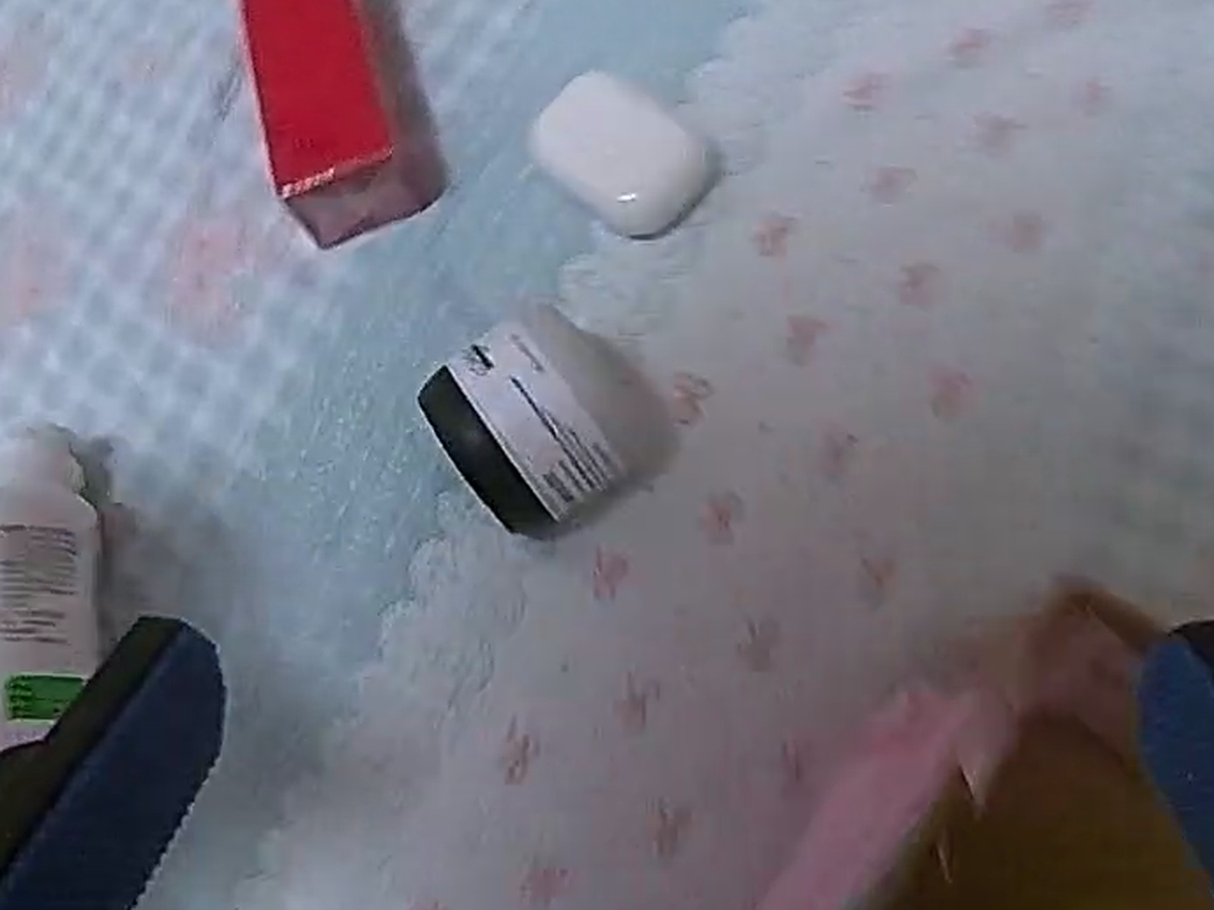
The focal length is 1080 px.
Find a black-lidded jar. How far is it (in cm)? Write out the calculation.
Location: (547, 420)
Edges: (485, 333), (606, 505)
Size in the image = √((606 − 485)² + (505 − 333)²) = 210 px
True size ≈ 5.8 cm
Distance = focal length × true size / size in the image = 1080 × 5.8 / 210 = 29.8 cm
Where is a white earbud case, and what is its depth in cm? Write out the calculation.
Location: (625, 150)
Edges: (580, 205), (663, 104)
Size in the image = √((663 − 580)² + (205 − 104)²) = 131 px
True size ≈ 4.4 cm
Distance = focal length × true size / size in the image = 1080 × 4.4 / 131 = 36.3 cm
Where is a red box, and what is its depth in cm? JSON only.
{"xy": [322, 83], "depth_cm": 34.1}
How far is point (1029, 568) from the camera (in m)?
0.308
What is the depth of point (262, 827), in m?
0.291
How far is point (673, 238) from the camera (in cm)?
35.4
